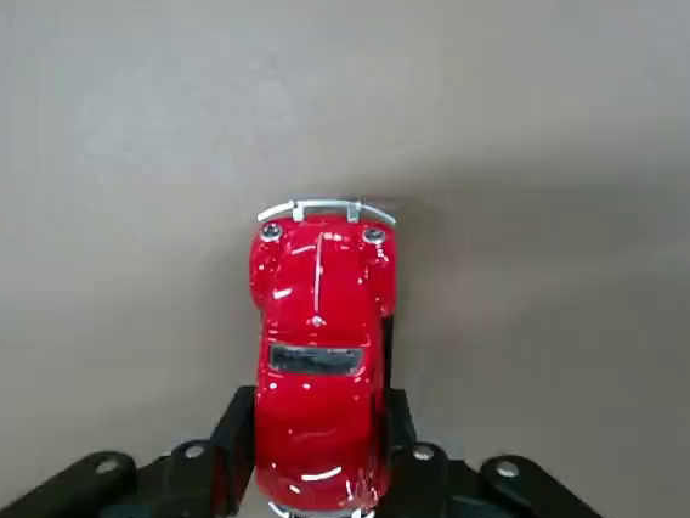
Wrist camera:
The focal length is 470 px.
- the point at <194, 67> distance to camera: 6.7 in
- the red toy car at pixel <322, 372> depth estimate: 5.0 in
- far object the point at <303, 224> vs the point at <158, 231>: the point at <158, 231>
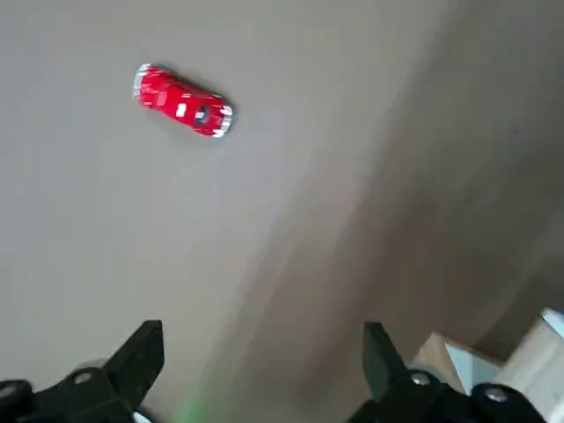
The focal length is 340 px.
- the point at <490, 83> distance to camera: 13.7 in
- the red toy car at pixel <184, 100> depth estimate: 14.7 in
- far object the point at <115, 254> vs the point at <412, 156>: the point at <115, 254>
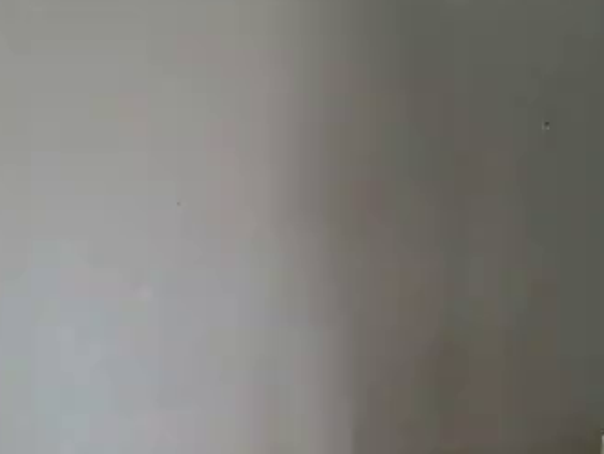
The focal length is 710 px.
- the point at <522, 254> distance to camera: 23.4 in
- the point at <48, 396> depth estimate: 22.1 in
